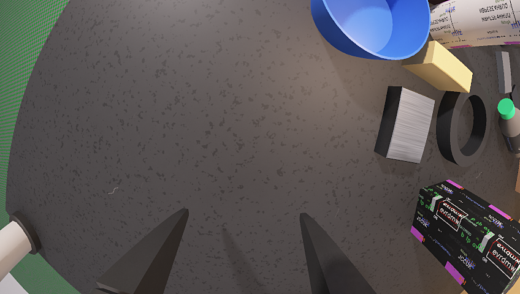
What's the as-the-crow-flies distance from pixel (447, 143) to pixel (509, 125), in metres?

approx. 0.163 metres

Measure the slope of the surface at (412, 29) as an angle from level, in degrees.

approx. 82 deg

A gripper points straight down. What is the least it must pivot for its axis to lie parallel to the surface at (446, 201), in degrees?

approx. 0 deg

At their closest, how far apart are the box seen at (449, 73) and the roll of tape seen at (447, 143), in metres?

approx. 0.011 metres

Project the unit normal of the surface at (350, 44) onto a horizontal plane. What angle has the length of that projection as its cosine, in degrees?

approx. 4 deg

